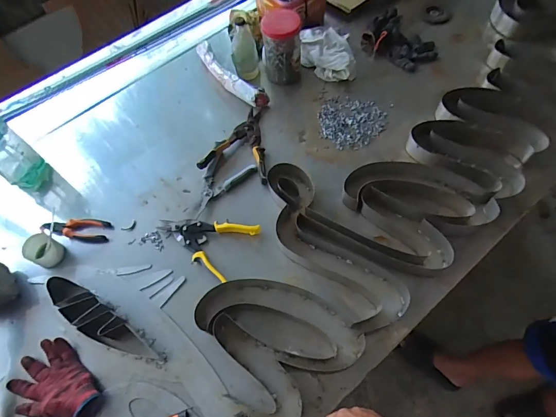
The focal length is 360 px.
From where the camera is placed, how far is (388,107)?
0.978 meters

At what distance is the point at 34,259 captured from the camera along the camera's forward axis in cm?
82.3

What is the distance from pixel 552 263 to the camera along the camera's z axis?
142.8cm

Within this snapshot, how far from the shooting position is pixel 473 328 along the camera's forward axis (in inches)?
51.24

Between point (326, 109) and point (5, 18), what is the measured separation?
4.805ft

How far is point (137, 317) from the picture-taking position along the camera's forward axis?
0.762 metres

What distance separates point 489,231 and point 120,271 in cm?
82.7

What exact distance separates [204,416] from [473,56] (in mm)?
1158

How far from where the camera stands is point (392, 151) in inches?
35.34

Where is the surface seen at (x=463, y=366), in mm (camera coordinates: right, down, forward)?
(650, 555, 1270)

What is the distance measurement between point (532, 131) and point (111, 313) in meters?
1.013

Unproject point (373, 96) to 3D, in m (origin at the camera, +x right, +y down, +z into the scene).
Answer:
(0.266, -0.313, 1.007)

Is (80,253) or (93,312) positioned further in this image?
(80,253)

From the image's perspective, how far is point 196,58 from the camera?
3.533 ft

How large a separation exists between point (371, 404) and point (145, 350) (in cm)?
95.8

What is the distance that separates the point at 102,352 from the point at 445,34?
122.9cm

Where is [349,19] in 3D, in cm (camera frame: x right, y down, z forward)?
(22.9, -60.3, 115.2)

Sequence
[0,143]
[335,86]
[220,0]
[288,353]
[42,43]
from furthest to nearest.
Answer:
[42,43], [220,0], [335,86], [0,143], [288,353]

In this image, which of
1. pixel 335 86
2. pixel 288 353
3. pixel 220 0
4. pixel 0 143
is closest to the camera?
pixel 288 353

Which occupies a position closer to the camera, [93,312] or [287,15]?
[93,312]

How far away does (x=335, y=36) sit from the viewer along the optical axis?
3.412 ft

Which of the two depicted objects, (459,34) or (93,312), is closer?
(93,312)

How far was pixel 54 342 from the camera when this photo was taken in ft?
2.398
